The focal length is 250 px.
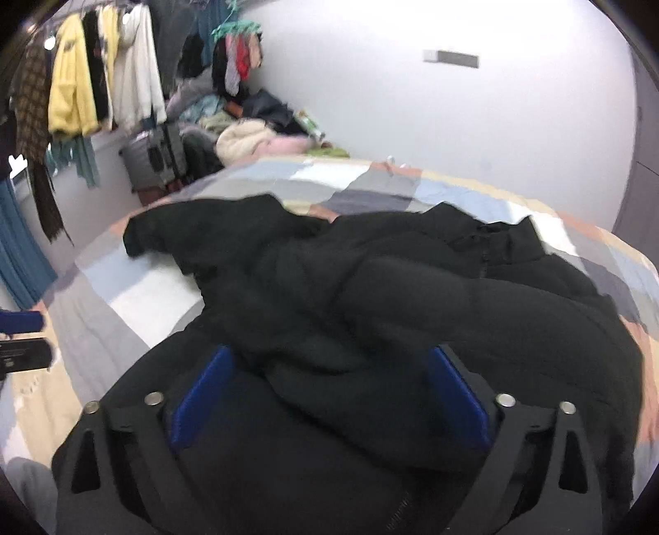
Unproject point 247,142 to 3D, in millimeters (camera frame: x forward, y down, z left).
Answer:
(1480, -901, 542)

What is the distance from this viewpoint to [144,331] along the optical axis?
29.9 centimetres

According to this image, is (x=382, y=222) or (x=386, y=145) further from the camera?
(x=386, y=145)

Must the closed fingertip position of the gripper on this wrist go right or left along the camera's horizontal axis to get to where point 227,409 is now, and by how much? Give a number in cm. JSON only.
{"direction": "left", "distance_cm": 8.3}

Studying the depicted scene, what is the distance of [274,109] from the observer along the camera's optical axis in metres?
1.543

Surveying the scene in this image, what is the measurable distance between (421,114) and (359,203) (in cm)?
123.6

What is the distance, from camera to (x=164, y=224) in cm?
36.2

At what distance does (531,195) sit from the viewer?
115.9cm

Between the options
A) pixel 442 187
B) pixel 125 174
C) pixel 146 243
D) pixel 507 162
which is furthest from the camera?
pixel 125 174

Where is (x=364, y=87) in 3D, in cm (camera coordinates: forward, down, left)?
(132.0, -124.1, -24.2)

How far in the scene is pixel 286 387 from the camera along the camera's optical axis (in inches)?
7.19

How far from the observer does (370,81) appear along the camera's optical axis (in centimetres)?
127.7

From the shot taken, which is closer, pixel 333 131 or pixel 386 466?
pixel 386 466

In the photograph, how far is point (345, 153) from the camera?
152.1cm

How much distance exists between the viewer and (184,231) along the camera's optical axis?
348mm

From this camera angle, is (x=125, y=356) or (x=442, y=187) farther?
(x=442, y=187)

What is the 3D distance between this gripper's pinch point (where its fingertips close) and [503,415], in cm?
9.1

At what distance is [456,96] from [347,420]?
5.487ft

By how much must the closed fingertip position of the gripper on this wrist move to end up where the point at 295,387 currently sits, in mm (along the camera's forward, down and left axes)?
(49, 49, 25)

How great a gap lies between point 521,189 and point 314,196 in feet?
4.729

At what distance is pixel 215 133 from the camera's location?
1.520 meters

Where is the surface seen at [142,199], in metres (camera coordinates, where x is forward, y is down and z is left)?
(1.613, -0.626, 1.526)

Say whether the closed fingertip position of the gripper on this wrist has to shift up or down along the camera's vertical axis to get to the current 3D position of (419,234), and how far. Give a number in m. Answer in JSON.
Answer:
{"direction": "up", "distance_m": 0.093}

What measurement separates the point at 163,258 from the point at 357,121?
1574 millimetres

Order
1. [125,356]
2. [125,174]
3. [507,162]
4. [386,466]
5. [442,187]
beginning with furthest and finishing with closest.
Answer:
[125,174] → [507,162] → [442,187] → [125,356] → [386,466]

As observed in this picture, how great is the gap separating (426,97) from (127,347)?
68.92 inches

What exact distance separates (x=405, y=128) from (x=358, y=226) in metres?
1.428
